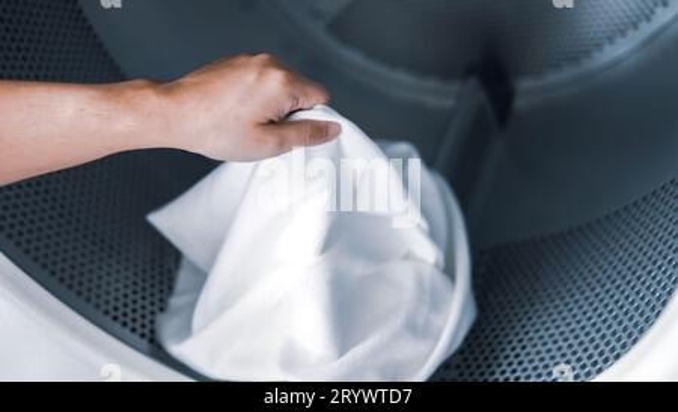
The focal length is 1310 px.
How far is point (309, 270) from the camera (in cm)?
100.8
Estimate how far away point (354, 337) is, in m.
1.021
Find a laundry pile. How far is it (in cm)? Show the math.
Position in the image: (318, 264)
Edge pixels: (177, 279), (466, 252)
Span in the image = √((466 - 177)² + (279 - 252)²) = 290 px
Actual span ≈ 23.0 cm
Depth = focal length · actual span / span in the image = 1310 · 23.0 / 290 = 103.9 cm
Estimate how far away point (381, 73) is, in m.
1.360
